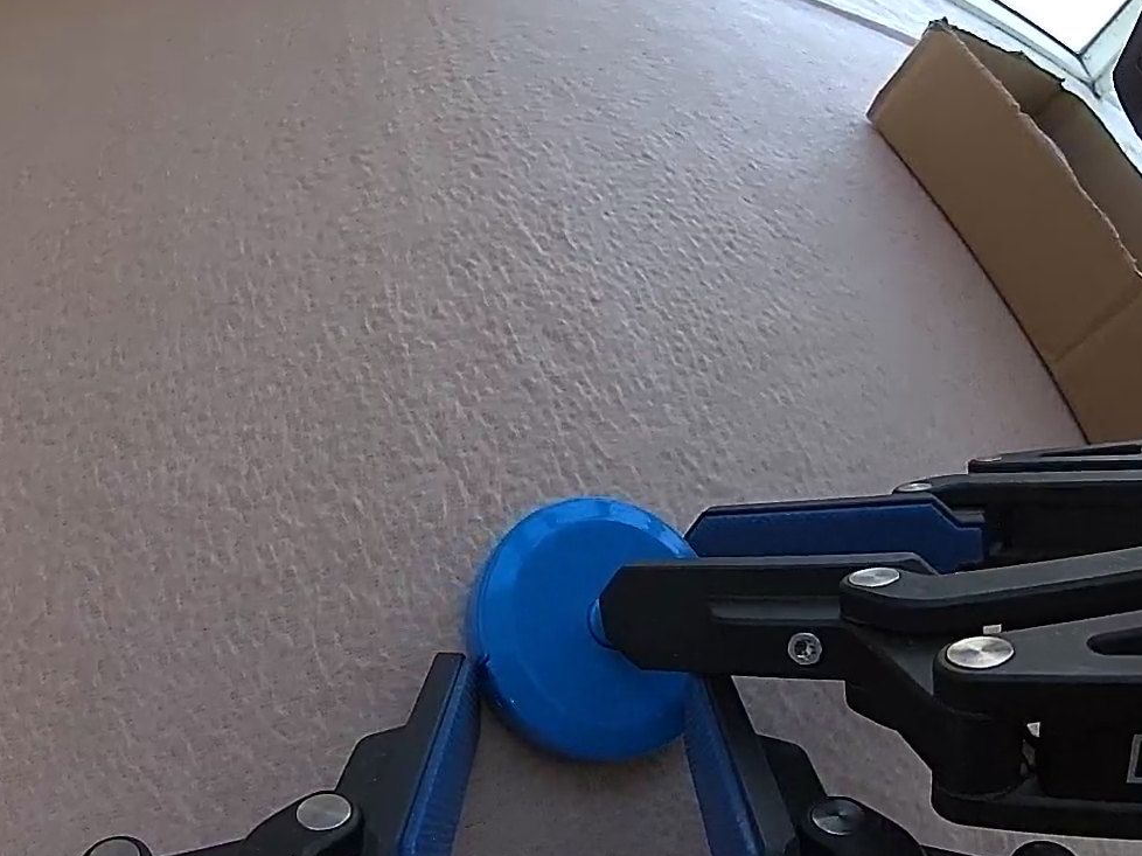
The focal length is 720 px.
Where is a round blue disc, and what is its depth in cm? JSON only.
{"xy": [561, 683], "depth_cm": 11.8}
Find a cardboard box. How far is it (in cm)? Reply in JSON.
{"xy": [1015, 157], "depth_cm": 23.3}
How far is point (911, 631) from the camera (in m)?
0.079
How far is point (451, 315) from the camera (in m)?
0.162
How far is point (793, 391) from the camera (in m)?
0.190
